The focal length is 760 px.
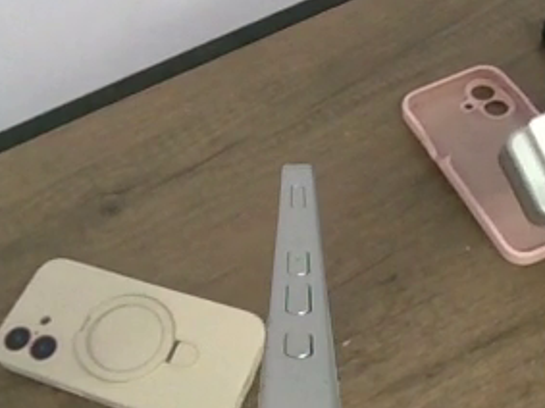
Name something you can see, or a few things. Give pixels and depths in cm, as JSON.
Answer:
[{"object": "slim grey metal-edged phone", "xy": [297, 331], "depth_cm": 10.0}]

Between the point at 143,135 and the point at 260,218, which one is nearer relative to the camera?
the point at 260,218

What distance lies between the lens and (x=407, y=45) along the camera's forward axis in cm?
57.0

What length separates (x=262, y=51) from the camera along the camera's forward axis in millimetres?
585

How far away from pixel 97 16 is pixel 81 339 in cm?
24.9

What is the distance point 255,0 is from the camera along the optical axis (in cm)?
61.7

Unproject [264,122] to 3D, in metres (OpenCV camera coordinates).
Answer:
(-0.005, -0.057, 0.538)

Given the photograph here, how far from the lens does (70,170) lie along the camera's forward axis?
1.743 feet

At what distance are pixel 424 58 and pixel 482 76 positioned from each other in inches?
1.80

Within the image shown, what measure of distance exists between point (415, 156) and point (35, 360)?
270mm

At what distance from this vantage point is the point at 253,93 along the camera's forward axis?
21.95 inches

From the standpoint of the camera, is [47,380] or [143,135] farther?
[143,135]

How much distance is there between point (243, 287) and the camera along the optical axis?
45.5 cm

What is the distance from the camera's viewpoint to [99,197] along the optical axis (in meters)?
0.513

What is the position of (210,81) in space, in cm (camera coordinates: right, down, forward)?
(-4.6, -9.0, 57.0)

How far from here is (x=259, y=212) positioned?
48.8 centimetres

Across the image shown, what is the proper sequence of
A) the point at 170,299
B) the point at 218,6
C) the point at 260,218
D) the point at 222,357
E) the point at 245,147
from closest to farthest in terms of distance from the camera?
the point at 222,357 < the point at 170,299 < the point at 260,218 < the point at 245,147 < the point at 218,6

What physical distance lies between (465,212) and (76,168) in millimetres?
265
